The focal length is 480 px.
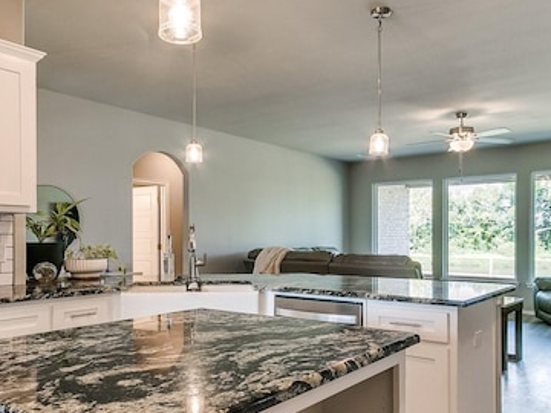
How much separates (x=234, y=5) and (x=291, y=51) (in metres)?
0.79

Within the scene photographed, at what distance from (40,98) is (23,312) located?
296 centimetres

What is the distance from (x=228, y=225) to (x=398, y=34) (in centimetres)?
386

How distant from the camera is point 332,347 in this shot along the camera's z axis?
1.21 meters

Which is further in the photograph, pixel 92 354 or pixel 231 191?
pixel 231 191

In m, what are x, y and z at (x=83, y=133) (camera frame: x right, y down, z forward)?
(-1.93, -0.72, 5.07)

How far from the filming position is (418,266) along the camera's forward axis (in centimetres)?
487

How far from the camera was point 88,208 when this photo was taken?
16.4 feet

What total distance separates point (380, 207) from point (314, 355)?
7855 millimetres

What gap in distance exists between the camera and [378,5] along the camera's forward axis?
2.93m

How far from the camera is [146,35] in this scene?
3.50m

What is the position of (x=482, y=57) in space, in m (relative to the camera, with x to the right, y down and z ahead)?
(1.61, -1.15, 3.69)

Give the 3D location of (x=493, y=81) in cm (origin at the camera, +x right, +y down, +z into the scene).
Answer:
(196, -111, 426)

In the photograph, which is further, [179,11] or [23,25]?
[23,25]

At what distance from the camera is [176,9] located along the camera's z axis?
1629 mm

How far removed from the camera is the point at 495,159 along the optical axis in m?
7.38

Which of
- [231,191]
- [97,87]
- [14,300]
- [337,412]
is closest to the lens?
[337,412]

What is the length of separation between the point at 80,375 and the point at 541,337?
5.52m

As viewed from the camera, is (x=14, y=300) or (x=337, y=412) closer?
(x=337, y=412)

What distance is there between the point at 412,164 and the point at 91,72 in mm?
5626

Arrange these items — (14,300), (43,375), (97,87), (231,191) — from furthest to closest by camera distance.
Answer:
(231,191), (97,87), (14,300), (43,375)

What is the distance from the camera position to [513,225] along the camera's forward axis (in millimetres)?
7168

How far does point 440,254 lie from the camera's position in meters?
7.88
